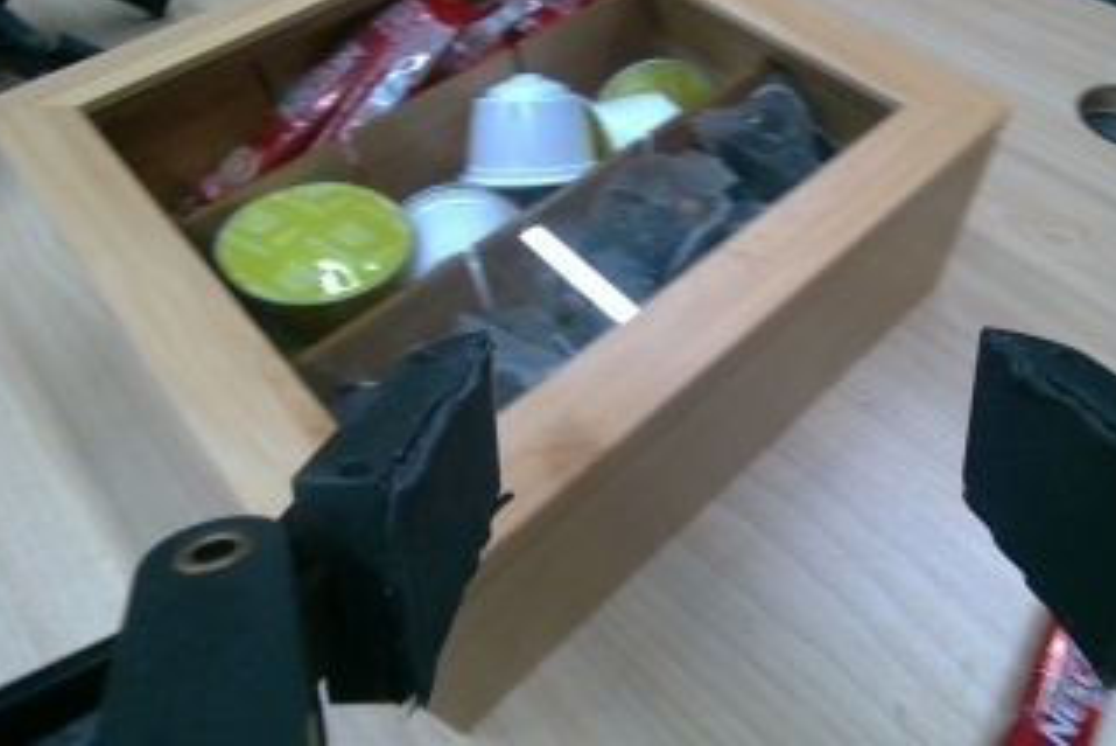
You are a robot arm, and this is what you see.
If the arm reached for the image centre instead of the lid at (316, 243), which way would it be off from the lid, left or right?
Answer:
Right
Is the lid's pixel x-coordinate less than half the image width?
Answer:
Yes
